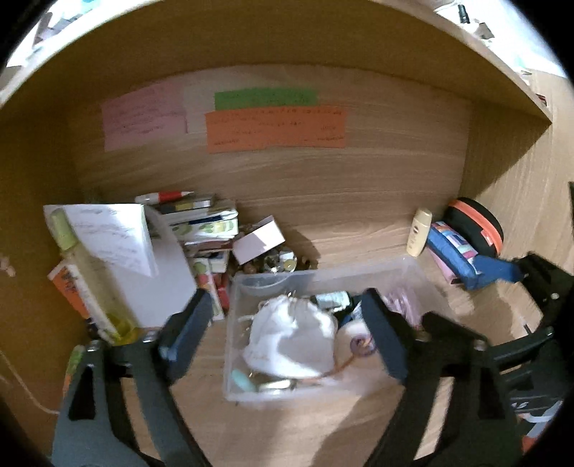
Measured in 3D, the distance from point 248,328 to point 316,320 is 8.8 cm.
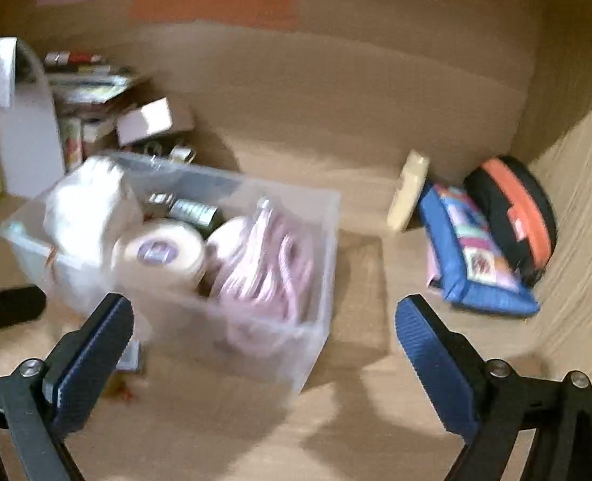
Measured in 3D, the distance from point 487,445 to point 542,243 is 30.1 cm.
